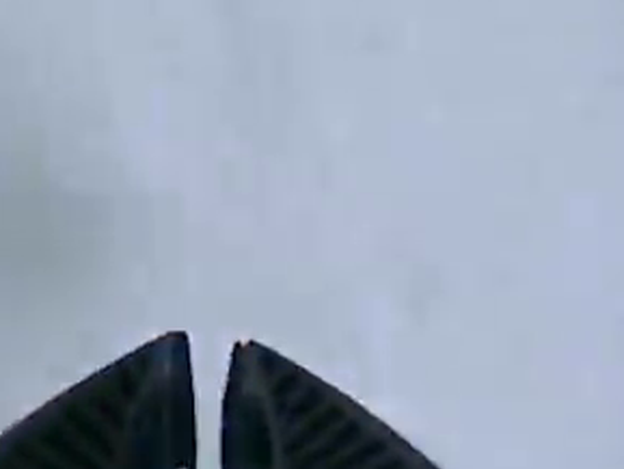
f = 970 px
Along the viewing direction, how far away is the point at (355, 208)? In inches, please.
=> 6.2 inches
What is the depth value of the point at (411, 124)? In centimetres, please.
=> 15.5 centimetres
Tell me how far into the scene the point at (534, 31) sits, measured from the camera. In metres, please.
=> 0.154 metres
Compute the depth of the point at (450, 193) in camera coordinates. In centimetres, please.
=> 15.9 centimetres
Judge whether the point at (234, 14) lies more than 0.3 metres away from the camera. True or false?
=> false
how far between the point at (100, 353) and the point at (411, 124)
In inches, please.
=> 2.5 inches
